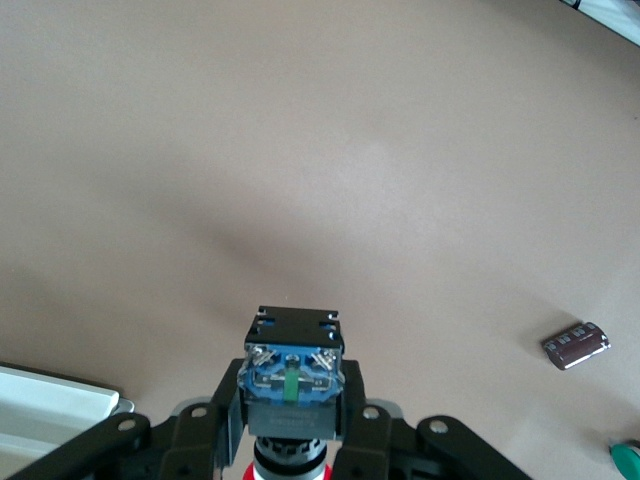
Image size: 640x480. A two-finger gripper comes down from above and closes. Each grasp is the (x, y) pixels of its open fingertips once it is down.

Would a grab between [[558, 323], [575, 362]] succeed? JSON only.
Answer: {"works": true}

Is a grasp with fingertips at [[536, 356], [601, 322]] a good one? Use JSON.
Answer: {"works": true}

